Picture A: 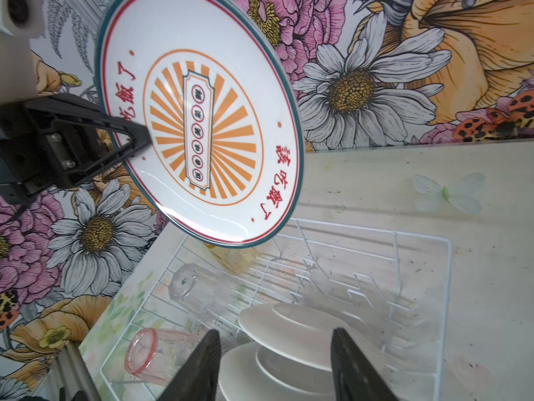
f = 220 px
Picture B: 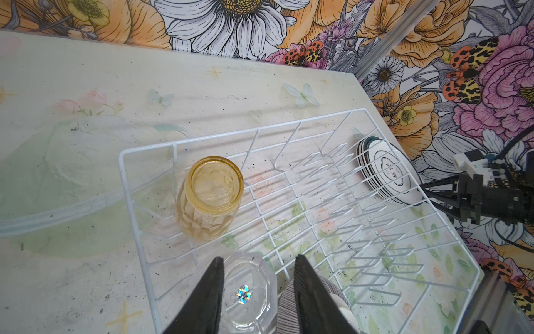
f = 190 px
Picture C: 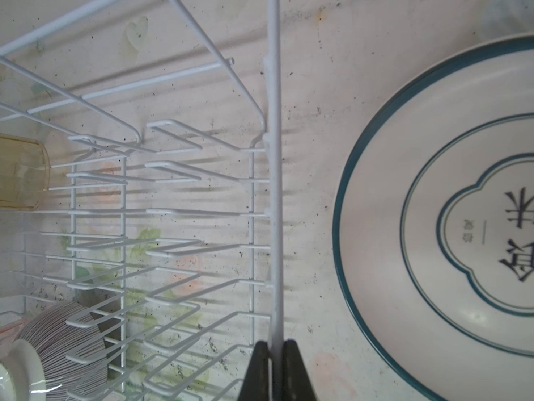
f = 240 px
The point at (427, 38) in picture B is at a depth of 59 cm.
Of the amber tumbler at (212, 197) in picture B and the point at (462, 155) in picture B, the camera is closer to the amber tumbler at (212, 197) in picture B.
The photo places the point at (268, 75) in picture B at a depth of 52 cm.
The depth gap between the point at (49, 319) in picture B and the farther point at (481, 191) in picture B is 17 cm.
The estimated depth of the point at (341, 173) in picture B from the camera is 46 cm.
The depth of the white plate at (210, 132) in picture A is 17 cm.
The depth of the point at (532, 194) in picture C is 12 cm.
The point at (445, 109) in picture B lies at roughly 58 cm from the camera.
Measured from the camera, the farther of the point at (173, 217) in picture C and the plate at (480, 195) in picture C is the point at (173, 217) in picture C.
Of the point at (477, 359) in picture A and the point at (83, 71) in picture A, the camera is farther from the point at (83, 71) in picture A.
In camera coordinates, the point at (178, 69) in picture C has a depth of 26 cm.
